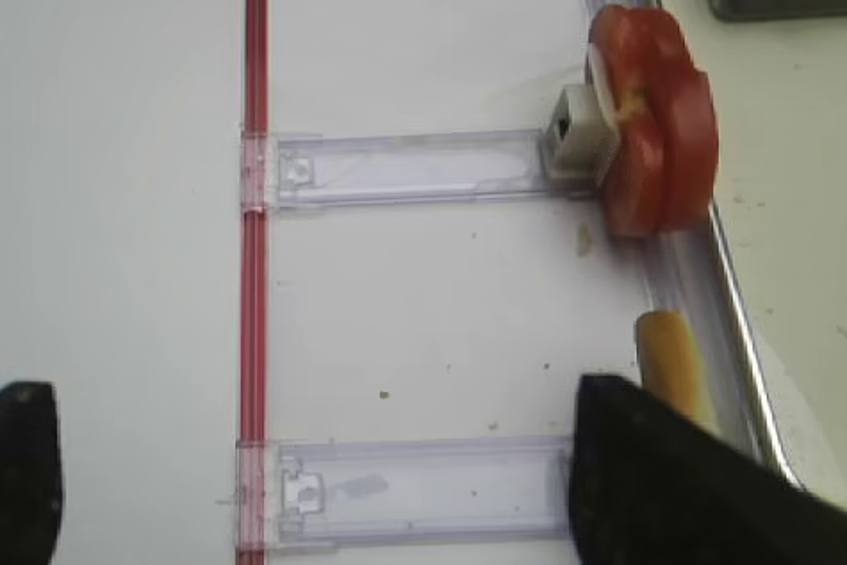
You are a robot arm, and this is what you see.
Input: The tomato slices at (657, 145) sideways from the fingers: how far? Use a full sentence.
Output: Centering the tool tip on the tomato slices at (657, 145) calls for a sideways translation of 12.5 cm right.
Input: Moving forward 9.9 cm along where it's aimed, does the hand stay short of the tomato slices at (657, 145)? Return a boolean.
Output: true
